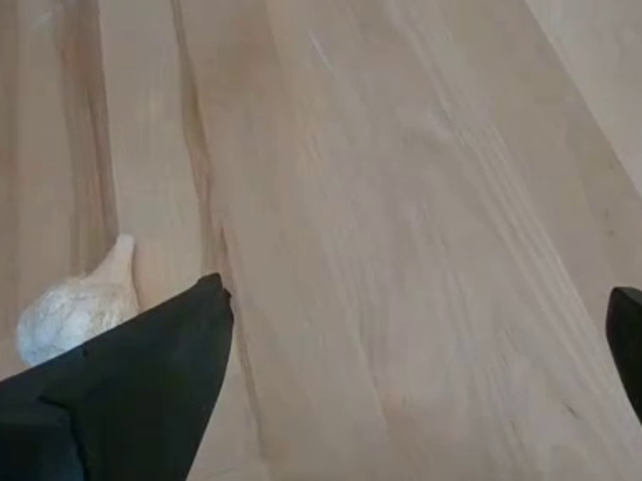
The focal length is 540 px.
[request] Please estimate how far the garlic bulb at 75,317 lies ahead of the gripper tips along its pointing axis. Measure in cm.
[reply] 7.4 cm
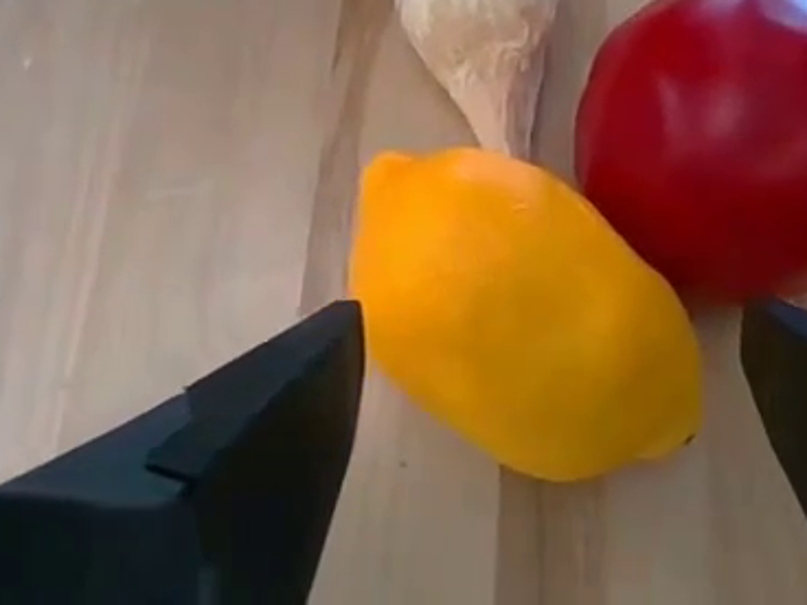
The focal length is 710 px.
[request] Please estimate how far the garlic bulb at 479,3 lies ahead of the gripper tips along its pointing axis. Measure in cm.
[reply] 6.6 cm
